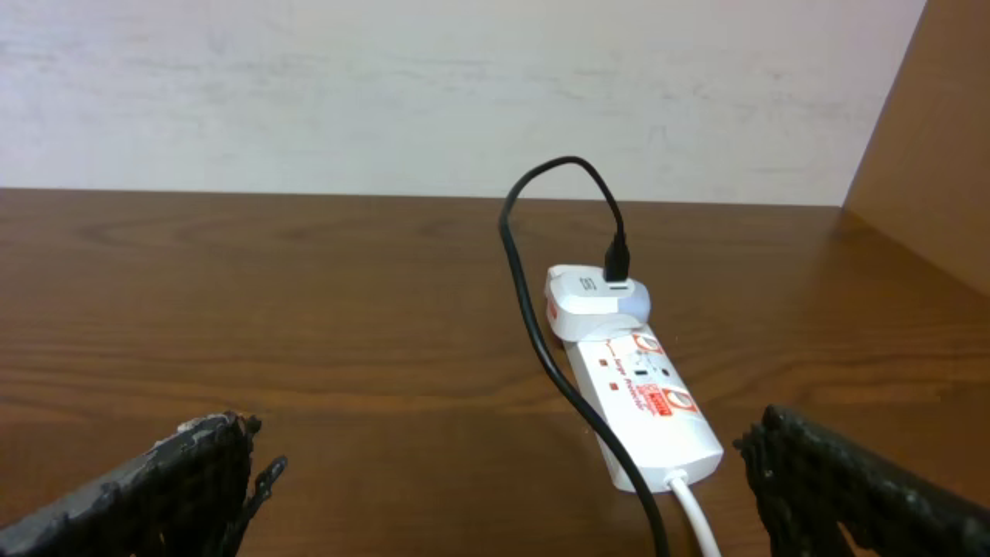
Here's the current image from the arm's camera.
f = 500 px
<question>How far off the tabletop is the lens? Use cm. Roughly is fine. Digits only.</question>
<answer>24</answer>
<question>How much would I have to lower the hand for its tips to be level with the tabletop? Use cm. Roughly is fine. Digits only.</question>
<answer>16</answer>
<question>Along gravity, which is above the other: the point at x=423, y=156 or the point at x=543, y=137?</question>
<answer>point at x=543, y=137</answer>
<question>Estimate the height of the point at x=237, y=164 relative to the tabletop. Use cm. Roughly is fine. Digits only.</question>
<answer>4</answer>
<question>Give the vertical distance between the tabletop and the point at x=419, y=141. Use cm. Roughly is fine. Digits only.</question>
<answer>7</answer>
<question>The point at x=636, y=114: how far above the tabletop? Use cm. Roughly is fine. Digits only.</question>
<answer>11</answer>
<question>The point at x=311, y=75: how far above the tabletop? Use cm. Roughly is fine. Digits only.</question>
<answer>14</answer>
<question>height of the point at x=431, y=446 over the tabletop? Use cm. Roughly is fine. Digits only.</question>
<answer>0</answer>
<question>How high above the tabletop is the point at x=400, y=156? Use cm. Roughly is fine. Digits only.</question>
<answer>5</answer>
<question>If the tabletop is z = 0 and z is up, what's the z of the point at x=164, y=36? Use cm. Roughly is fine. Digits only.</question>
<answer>17</answer>
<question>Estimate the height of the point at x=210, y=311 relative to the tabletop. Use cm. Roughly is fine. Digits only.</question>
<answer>0</answer>
